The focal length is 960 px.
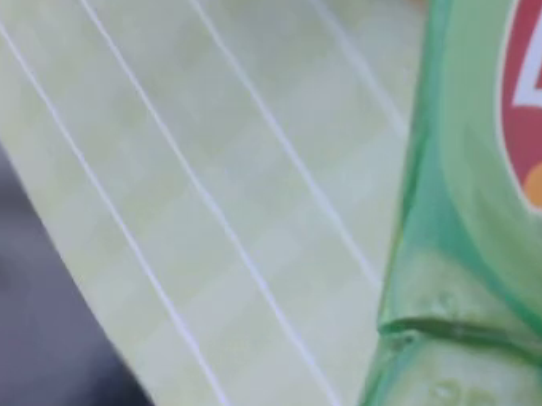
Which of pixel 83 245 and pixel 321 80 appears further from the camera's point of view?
pixel 83 245

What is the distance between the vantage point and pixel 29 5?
51.1 centimetres

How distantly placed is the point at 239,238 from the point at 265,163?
0.037 m

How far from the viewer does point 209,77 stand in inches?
18.06

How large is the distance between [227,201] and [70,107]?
104 millimetres

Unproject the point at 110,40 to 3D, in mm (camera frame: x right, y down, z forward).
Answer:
(-79, -81, 486)

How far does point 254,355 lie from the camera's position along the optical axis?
447 millimetres

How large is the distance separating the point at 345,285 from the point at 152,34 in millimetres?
158

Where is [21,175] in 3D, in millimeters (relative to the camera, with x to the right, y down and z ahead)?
(-130, -14, 518)

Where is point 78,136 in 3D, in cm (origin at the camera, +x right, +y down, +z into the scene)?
(-9.7, -3.4, 49.8)

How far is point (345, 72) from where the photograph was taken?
0.423 metres

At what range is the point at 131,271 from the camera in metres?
0.482

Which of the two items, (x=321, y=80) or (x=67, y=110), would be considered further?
(x=67, y=110)

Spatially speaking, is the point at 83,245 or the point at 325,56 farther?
the point at 83,245

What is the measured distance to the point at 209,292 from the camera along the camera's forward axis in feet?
1.508

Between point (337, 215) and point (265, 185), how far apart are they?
0.128 ft

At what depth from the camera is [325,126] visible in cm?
42.9

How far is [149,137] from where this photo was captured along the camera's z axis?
47.7 centimetres

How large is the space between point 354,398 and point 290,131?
4.84 inches

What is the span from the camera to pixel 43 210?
51.1cm

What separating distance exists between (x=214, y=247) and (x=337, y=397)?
92 mm
